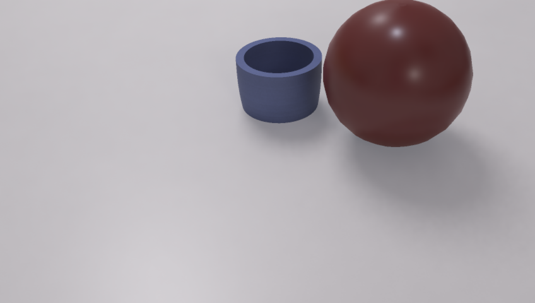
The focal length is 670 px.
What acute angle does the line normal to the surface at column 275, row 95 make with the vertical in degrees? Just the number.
88
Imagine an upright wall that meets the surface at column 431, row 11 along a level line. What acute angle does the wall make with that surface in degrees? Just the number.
67
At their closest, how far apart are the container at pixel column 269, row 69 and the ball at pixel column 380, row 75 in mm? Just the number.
8
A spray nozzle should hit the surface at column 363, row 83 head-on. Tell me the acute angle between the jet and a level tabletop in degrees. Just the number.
14
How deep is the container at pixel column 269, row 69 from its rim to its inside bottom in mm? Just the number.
22
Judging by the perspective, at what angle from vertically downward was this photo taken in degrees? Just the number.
55
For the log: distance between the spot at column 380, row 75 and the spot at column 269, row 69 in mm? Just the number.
97
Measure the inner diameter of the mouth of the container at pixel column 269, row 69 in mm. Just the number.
35
